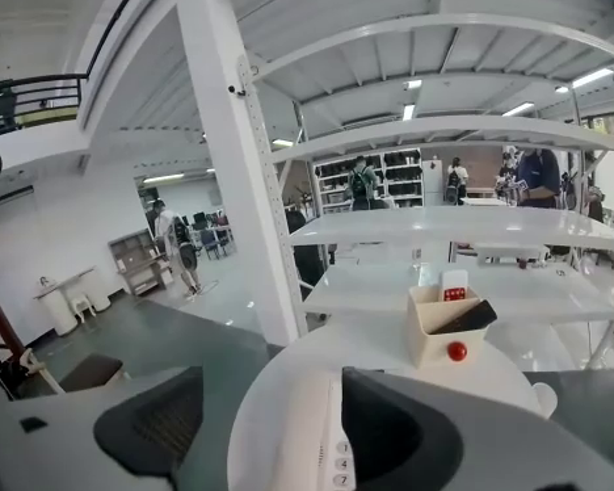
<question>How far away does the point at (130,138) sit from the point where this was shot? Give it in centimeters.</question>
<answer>About 220cm.</answer>
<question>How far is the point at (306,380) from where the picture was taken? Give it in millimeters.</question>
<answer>304mm.</answer>
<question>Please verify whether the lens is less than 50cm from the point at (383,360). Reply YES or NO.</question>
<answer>YES</answer>
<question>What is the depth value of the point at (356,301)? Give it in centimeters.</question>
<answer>About 112cm from the camera.</answer>
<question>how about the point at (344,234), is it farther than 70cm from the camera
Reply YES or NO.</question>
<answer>YES</answer>
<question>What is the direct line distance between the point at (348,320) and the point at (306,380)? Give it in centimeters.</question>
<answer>Approximately 19cm.</answer>
